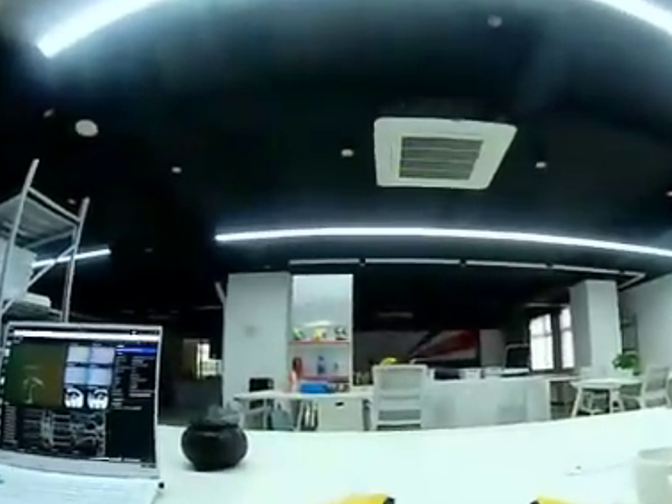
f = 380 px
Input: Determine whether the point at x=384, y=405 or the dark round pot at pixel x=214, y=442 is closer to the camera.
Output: The dark round pot at pixel x=214, y=442
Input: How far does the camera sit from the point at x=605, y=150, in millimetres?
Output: Roughly 2357 mm
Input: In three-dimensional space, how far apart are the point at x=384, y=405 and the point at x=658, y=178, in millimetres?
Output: Roughly 3233 mm
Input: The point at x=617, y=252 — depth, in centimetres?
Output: Roughly 417.9 cm
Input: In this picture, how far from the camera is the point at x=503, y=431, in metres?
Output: Roughly 0.862 m
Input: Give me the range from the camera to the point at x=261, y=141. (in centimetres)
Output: Roughly 283.3 cm
